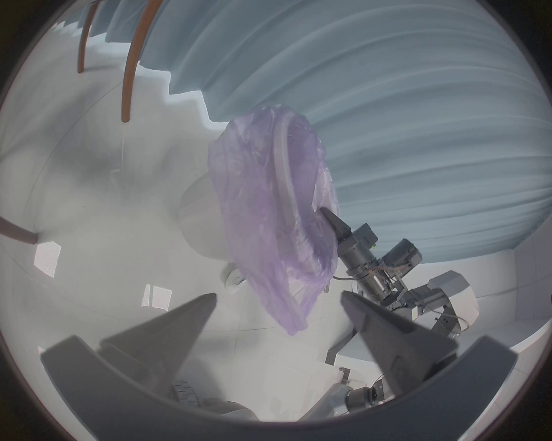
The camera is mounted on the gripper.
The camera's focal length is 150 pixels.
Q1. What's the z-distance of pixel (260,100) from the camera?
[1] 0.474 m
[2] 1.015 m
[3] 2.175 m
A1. [1] 0.474 m

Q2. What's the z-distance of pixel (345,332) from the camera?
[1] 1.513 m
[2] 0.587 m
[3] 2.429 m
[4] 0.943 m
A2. [1] 1.513 m

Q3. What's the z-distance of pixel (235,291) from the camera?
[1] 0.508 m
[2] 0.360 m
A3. [1] 0.508 m

